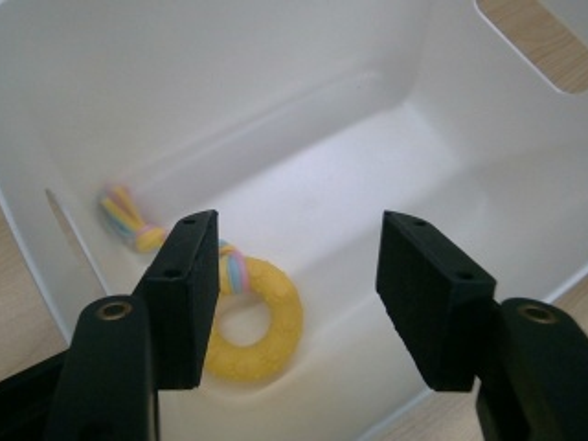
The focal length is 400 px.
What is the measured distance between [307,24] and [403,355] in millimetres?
216

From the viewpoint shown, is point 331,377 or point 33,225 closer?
point 33,225

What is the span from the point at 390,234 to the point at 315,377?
0.173 m

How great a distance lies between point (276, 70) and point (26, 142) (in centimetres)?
16.5

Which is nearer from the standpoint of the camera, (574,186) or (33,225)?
(33,225)

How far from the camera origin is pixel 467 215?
29.2 centimetres

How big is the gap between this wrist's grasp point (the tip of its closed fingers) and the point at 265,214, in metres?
0.159

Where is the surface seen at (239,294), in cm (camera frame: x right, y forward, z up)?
(-3.5, 25.1, -4.7)

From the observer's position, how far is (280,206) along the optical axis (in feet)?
0.902

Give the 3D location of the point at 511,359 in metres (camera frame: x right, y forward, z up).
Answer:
(0.034, 0.066, -0.022)

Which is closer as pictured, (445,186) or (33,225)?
(33,225)

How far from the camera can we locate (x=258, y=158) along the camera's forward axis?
0.280 metres

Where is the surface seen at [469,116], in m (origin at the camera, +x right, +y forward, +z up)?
(0.119, 0.282, 0.071)

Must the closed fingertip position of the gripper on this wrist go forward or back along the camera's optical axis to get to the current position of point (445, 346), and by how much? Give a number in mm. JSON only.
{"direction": "back", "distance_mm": 36}

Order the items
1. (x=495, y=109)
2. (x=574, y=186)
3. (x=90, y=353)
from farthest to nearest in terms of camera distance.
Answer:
(x=495, y=109) → (x=574, y=186) → (x=90, y=353)

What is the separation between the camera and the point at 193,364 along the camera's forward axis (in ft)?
0.255

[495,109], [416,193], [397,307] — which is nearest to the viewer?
[397,307]

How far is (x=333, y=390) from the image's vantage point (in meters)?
0.244

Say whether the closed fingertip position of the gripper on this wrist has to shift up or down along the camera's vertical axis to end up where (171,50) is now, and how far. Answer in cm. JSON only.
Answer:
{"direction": "up", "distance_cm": 9.4}

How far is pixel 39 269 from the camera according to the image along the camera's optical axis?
10.2cm

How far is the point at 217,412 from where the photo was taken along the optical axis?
229 millimetres

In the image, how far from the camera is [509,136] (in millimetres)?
264

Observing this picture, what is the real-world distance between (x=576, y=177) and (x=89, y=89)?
261mm

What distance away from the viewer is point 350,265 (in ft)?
0.888

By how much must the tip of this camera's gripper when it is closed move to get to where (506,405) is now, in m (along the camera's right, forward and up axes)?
(0.035, -0.046, -0.023)

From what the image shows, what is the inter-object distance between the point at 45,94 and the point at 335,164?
18.8cm

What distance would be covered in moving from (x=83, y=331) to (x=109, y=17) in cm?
14.7
